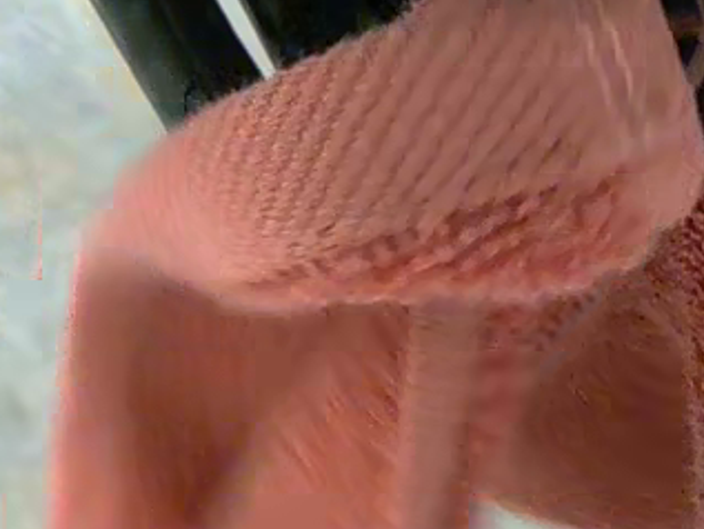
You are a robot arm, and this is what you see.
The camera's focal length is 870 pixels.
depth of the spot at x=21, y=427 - 569 millimetres
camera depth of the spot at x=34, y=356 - 568 millimetres
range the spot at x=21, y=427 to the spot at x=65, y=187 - 148 millimetres
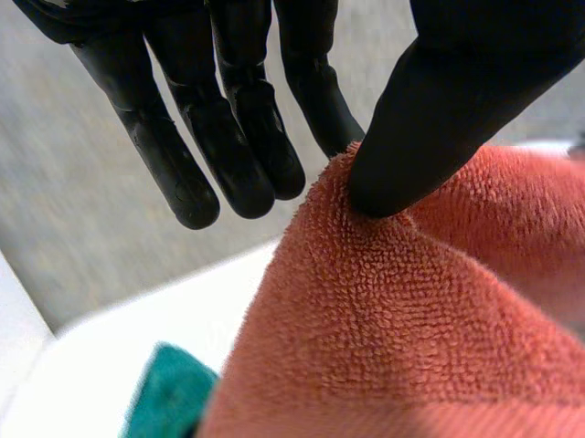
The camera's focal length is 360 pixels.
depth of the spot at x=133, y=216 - 681 millimetres
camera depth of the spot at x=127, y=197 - 670 millimetres
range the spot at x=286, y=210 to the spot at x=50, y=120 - 465 millimetres
